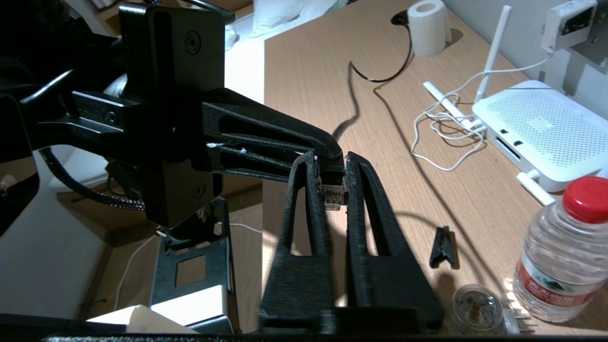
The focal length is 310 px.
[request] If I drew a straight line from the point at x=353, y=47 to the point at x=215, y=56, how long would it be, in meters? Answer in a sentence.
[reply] As the crow flies, the point at x=353, y=47 to the point at x=215, y=56 is 0.765 meters.
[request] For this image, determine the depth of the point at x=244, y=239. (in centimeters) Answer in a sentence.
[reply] From where the picture was taken, the point at x=244, y=239 is about 161.2 centimeters away.
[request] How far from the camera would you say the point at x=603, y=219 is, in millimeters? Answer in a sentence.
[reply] Looking through the camera, the point at x=603, y=219 is about 211 millimeters away.
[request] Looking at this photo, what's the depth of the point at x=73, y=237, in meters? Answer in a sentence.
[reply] From the viewpoint of this photo, the point at x=73, y=237 is 1.910 meters away.
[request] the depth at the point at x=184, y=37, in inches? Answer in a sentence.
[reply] From where the picture was taken, the point at x=184, y=37 is about 5.8 inches away.
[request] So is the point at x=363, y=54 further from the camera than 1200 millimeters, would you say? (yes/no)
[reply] No
